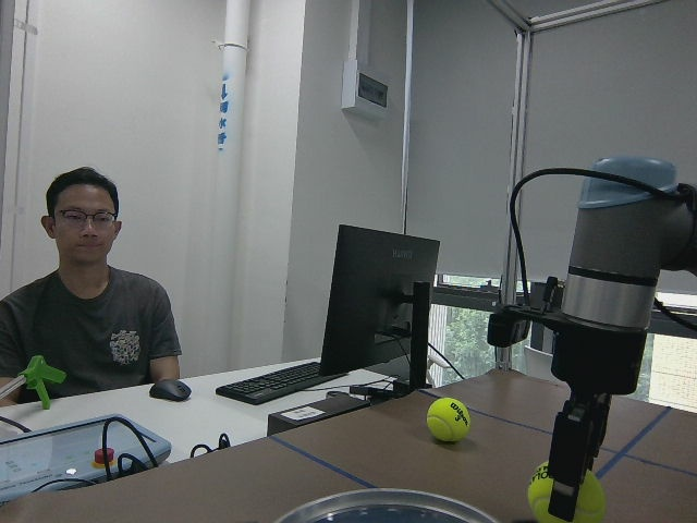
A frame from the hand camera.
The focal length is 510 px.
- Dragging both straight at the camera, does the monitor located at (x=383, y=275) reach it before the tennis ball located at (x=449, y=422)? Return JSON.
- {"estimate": "no"}
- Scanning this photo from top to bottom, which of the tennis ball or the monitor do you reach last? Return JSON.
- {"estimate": "the tennis ball"}
